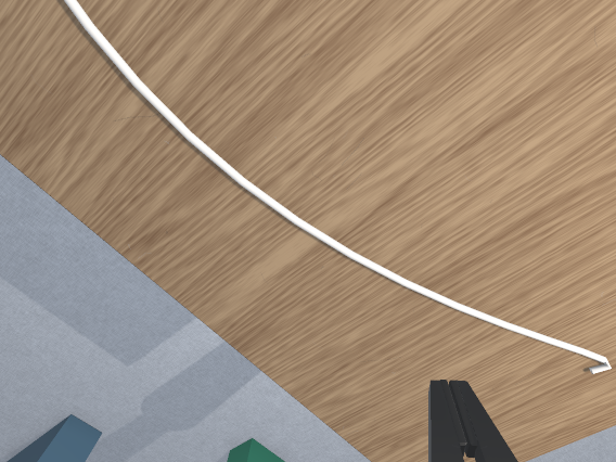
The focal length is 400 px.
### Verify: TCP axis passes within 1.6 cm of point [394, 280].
Nope.

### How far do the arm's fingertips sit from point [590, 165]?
It measures 16.4 cm.

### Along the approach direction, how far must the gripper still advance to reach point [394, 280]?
12.2 cm along the approach axis.

